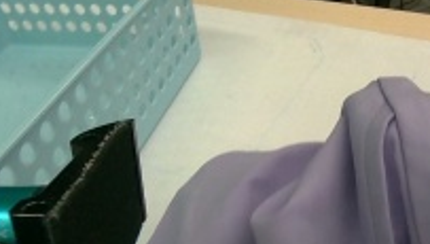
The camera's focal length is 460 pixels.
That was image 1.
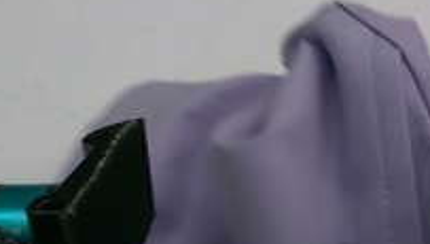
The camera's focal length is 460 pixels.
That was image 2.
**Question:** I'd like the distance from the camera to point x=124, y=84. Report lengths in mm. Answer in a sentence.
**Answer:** The camera is separated from point x=124, y=84 by 280 mm.

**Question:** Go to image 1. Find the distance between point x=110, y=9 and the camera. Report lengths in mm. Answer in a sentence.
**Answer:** Looking through the camera, point x=110, y=9 is about 400 mm away.

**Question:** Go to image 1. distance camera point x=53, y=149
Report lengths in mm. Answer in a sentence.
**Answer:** The picture puts point x=53, y=149 at a depth of 229 mm.

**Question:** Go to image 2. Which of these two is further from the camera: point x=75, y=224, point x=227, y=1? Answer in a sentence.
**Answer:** Between point x=75, y=224 and point x=227, y=1, the object deeper in the scene is point x=227, y=1.

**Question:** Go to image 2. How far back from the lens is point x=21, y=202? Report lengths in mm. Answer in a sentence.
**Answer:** Point x=21, y=202 has a depth from the camera of 86 mm.

